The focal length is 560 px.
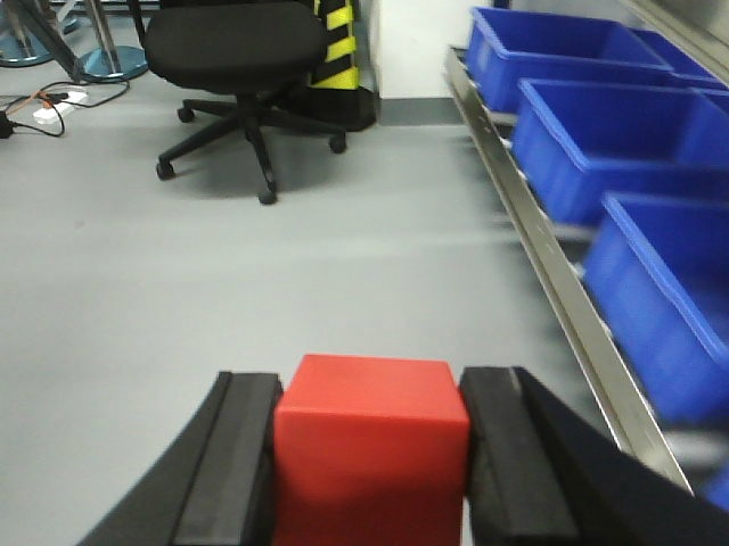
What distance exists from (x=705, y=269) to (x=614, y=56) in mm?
844

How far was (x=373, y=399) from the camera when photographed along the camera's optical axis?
4.18 inches

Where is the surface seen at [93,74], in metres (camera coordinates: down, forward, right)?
(-0.739, 2.337, -1.102)

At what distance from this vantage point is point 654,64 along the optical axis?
4.789 ft

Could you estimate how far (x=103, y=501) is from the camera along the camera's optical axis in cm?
105.4

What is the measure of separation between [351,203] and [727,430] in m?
1.18

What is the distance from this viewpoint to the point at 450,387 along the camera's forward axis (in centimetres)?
11.6

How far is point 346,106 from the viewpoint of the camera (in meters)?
2.08

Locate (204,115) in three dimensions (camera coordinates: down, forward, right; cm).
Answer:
(-53.1, 216.5, -60.5)

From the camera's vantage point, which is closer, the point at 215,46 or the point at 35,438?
the point at 35,438

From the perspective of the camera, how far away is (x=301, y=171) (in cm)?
189.5

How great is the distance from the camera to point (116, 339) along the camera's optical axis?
4.407 feet

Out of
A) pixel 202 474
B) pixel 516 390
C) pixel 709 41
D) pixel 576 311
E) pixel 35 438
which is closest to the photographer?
pixel 202 474

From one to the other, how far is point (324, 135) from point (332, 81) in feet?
0.64

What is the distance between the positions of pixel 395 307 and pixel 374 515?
132.9cm

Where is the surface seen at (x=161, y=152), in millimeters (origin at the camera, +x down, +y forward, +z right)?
(-352, 1971, -701)

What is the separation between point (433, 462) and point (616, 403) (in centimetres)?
88.7

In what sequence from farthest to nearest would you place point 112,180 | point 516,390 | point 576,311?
point 112,180, point 576,311, point 516,390

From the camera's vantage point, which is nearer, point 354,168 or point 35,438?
point 35,438

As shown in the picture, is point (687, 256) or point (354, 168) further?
point (354, 168)

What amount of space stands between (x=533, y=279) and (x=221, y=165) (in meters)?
1.08

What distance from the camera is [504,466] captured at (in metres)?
0.09

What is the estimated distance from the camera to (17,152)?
6.419 feet
